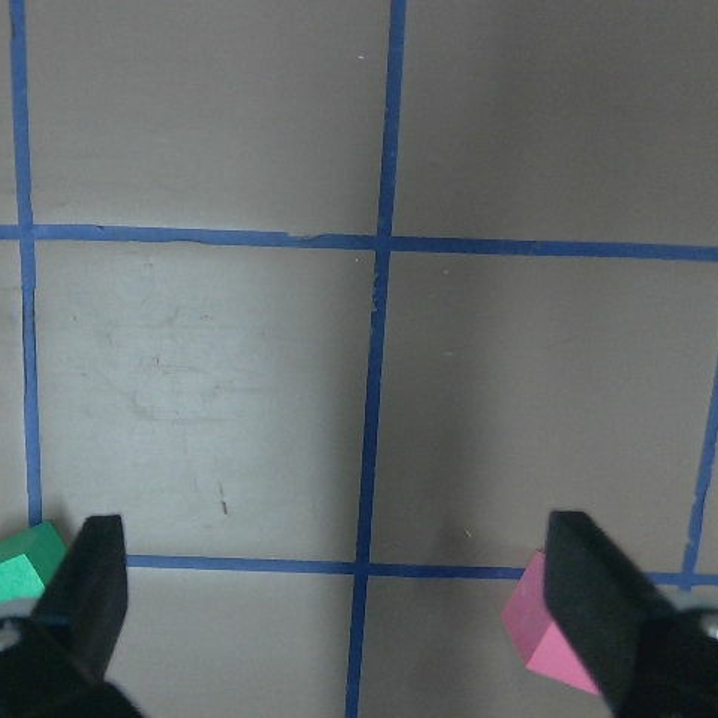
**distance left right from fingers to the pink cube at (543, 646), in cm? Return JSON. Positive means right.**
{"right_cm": 15.4}

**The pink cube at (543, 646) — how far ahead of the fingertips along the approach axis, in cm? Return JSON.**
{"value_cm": 26.9}

